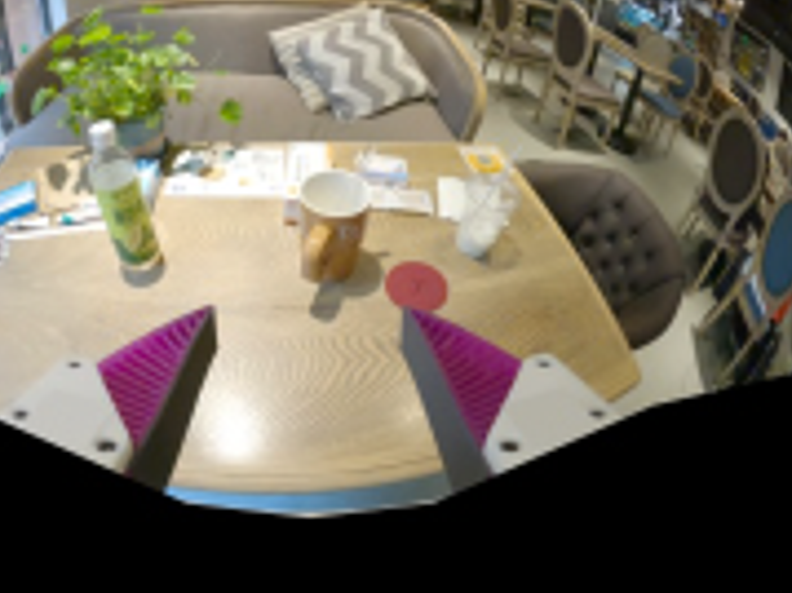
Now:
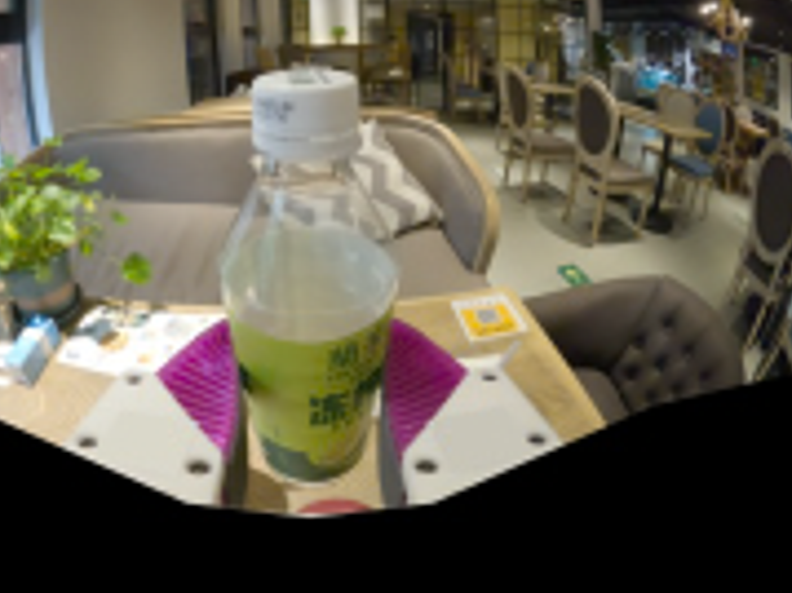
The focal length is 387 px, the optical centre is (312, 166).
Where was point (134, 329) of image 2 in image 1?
[226, 162]
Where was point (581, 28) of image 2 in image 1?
out of view
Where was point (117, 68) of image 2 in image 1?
out of view
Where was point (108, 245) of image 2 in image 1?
hidden
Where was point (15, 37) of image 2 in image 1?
out of view
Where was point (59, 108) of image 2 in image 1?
out of view
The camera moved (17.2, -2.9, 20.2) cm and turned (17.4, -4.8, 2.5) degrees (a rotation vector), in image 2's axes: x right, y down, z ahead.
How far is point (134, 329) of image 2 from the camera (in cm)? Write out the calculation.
Same point in image 1: (226, 162)
Lens distortion: too large to triangulate
Depth by eye ≈ 50.5 cm
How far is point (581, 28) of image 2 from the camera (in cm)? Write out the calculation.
Same point in image 1: out of view, so can't triangulate
Depth by eye ≈ 503.8 cm
